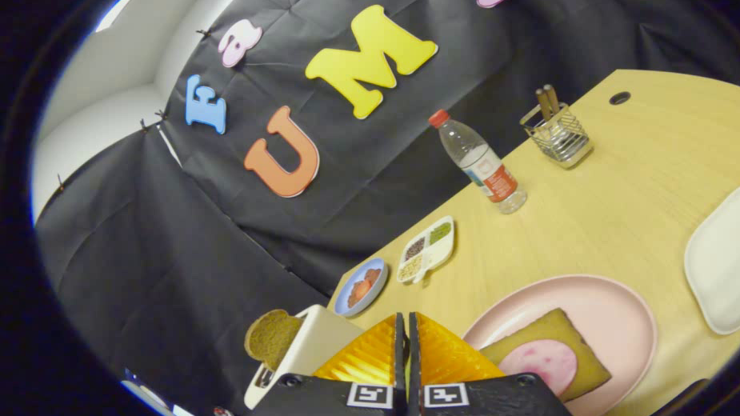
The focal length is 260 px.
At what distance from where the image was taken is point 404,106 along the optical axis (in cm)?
72.4

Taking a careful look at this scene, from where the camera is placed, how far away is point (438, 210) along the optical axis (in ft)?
2.32

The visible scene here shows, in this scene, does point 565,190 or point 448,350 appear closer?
point 448,350

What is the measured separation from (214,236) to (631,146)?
1315 mm

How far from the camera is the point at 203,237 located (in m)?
0.92

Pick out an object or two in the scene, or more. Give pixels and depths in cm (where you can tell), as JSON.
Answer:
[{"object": "counter", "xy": [618, 229], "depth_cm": 19.4}, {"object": "small blue dish", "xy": [362, 286]}, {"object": "pink plate", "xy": [618, 309], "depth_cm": 12.3}, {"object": "toaster", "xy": [306, 356], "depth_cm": 22.6}, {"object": "white tray", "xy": [738, 256]}, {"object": "bread", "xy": [589, 366]}]

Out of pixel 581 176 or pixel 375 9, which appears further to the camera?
pixel 375 9

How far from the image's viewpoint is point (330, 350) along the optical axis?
0.824 ft

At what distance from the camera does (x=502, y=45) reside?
537 mm

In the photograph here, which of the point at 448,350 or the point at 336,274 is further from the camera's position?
the point at 336,274

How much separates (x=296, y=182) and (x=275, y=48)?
596 mm

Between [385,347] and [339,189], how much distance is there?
2.676 ft

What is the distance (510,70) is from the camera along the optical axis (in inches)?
22.59

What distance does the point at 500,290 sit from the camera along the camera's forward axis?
304 mm

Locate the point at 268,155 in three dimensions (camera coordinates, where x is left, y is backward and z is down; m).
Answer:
(0.396, -0.914, -0.221)

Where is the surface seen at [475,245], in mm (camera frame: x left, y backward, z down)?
(-191, -442, 80)

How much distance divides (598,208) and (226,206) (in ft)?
3.92

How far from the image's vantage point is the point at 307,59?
72.3 centimetres
